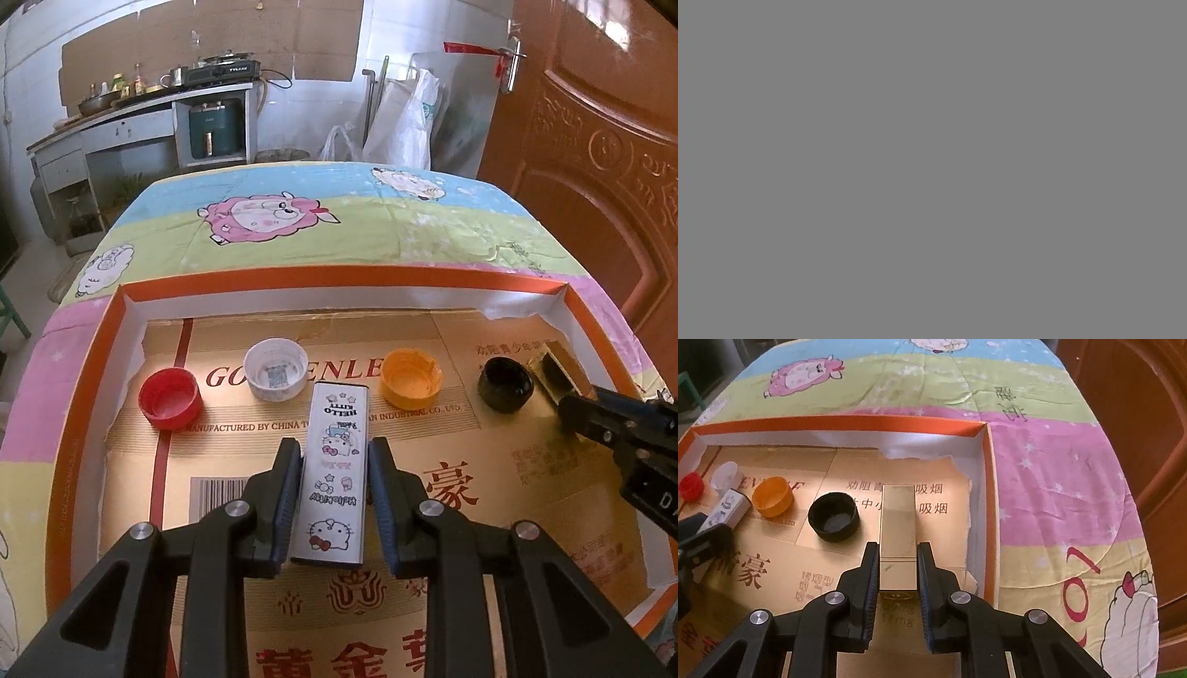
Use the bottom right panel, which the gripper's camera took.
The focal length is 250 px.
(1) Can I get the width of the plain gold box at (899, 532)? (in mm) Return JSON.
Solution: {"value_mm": 18}
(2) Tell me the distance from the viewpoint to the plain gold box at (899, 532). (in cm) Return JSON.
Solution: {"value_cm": 12.2}
